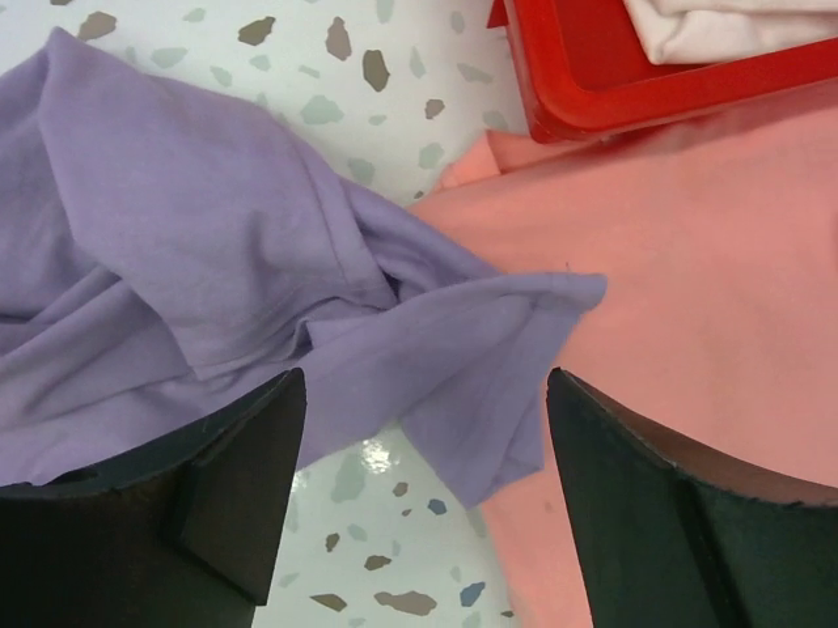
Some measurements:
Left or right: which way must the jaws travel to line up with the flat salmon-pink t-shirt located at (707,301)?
right

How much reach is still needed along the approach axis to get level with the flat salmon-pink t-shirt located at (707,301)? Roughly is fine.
roughly 3 in

